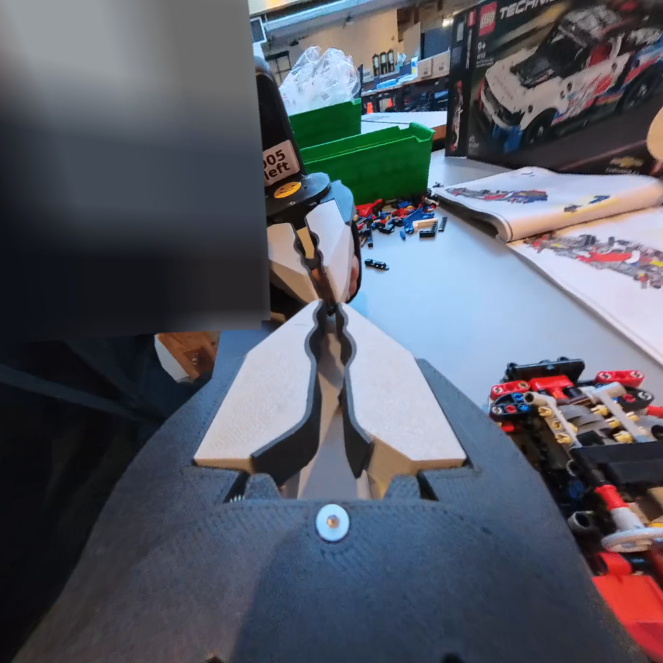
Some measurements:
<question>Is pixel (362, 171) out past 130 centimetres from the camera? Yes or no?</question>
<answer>No</answer>
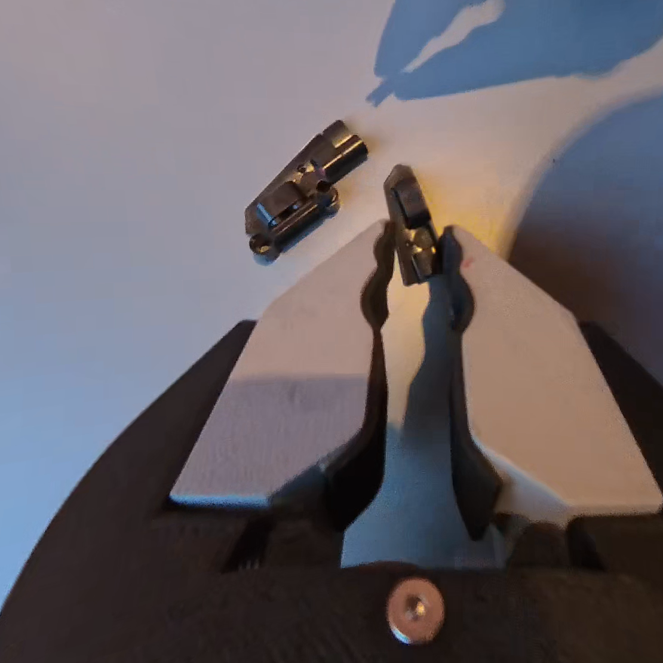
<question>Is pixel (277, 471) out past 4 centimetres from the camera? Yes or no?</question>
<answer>Yes</answer>
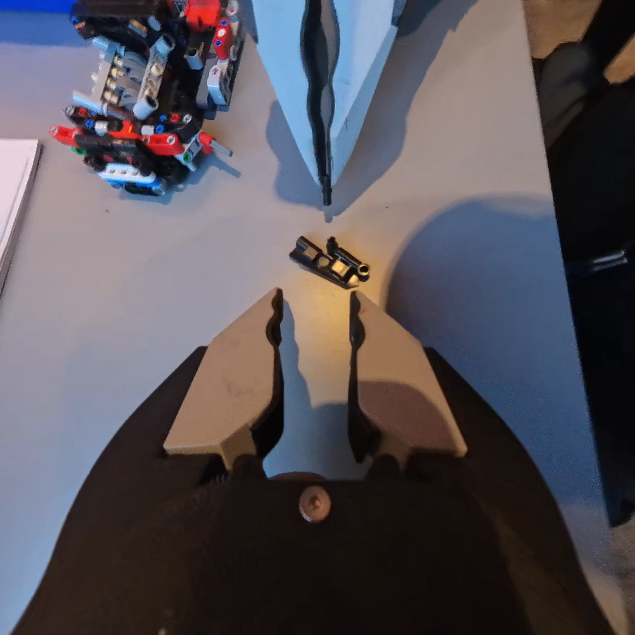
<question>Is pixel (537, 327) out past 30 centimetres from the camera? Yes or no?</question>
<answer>No</answer>
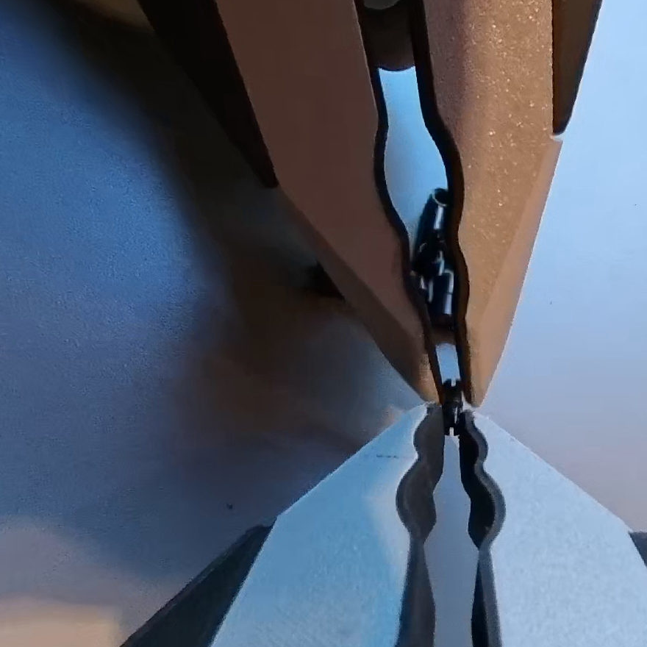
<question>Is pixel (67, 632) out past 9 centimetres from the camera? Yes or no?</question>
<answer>Yes</answer>
